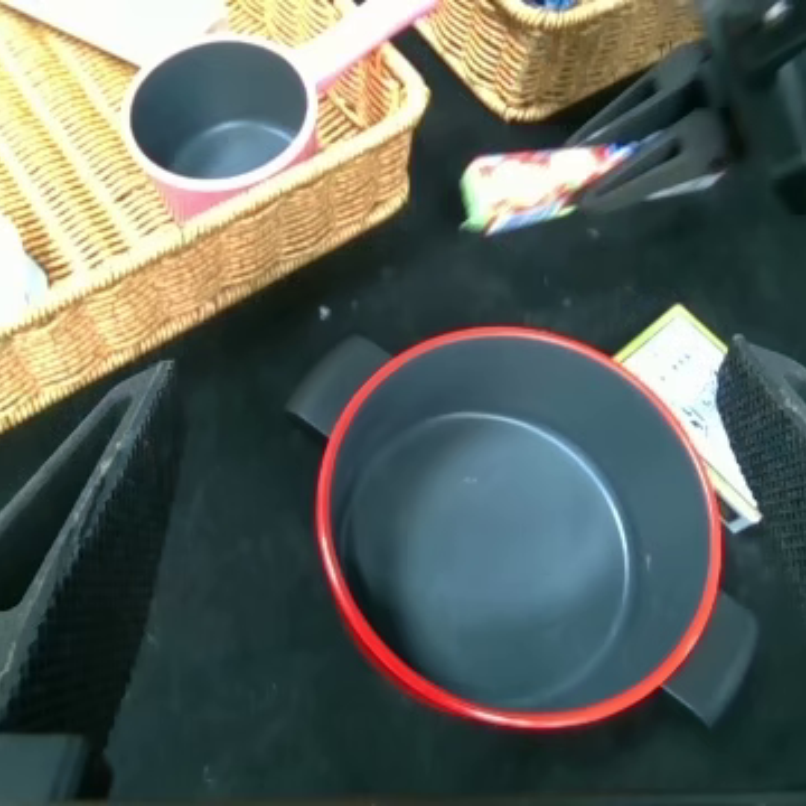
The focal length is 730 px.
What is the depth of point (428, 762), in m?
0.280
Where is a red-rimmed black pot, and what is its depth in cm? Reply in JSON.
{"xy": [520, 525], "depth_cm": 32.1}
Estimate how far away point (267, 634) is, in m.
0.295
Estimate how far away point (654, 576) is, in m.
0.292
